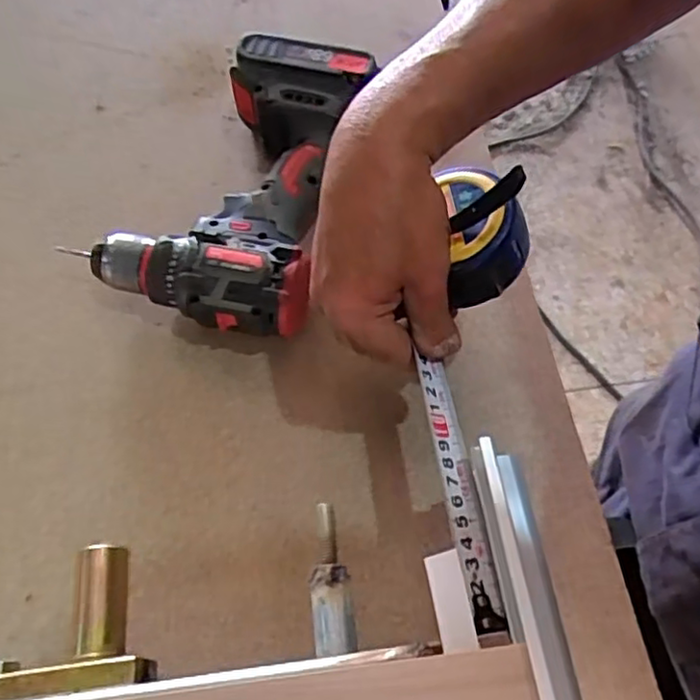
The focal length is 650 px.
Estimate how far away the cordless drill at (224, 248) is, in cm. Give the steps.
Endpoints: (288, 37), (202, 326)
True size ≈ 21.4 cm
Apparent size = √((288 − 202)² + (326 − 37)²) = 302 px
Depth = focal length × true size / apparent size = 650 × 21.4 / 302 = 46.1 cm
